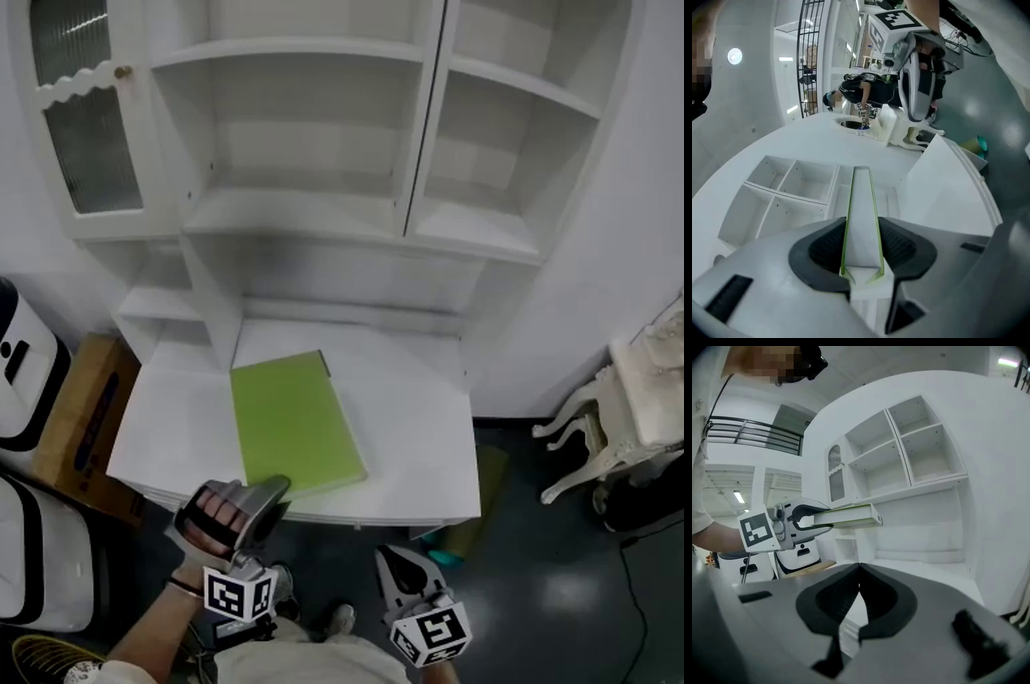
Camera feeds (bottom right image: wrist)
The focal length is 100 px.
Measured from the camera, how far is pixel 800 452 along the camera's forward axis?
2.244 metres

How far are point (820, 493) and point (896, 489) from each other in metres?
1.160

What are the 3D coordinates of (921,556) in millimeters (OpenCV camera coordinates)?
(456, 316, 658)

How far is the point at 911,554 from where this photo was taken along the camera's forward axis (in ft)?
2.313

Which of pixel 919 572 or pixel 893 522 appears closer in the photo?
pixel 919 572

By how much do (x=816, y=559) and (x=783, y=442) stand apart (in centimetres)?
311.3

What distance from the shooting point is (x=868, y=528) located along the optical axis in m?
0.841

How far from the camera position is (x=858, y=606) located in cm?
36.1

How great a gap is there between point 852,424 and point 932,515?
1.389 metres

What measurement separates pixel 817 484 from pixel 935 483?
5.167 feet

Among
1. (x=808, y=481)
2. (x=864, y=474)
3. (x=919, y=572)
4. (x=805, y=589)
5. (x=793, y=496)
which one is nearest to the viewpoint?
(x=805, y=589)

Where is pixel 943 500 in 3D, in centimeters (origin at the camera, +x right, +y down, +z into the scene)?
(56.6, -9.7, 57.4)

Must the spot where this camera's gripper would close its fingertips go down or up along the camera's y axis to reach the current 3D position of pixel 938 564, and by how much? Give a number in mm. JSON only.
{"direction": "down", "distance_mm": 294}

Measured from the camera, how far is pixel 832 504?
2.801 ft

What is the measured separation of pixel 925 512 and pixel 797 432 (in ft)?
12.023

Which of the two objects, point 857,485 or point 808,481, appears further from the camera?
point 808,481

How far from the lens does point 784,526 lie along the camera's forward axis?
18.4cm

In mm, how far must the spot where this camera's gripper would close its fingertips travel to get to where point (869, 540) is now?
761

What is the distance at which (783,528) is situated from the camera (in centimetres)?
17.5

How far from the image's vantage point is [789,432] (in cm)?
198.9

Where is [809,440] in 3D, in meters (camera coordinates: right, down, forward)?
(-1.208, -1.759, 1.848)

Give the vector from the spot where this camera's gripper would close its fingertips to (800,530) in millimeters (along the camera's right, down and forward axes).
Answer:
(-126, -17, 95)

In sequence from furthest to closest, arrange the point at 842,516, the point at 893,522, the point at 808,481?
the point at 808,481 > the point at 893,522 > the point at 842,516

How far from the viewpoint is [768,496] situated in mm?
2955

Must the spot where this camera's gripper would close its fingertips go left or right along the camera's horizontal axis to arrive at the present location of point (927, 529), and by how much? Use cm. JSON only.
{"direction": "right", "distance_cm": 49.0}

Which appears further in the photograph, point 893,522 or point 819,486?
point 819,486

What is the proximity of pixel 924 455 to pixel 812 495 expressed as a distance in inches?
65.87
